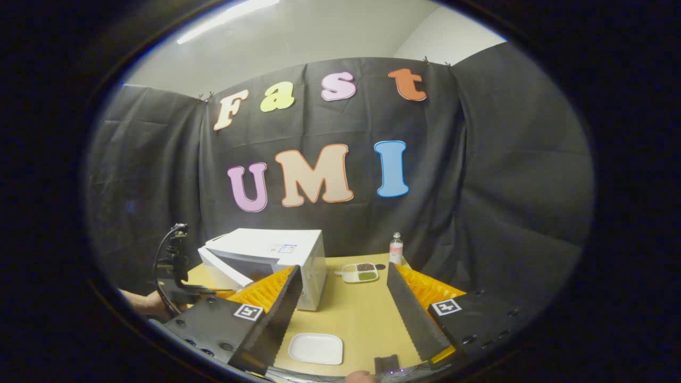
How far away does the surface at [289, 195] sit from the point where this was shot? 85.9 cm
How far away does the surface at [389, 180] sit from the point where this was shot? 81.3 cm
How far away does the surface at [409, 255] sit from the point where this was shot? 86.5 cm
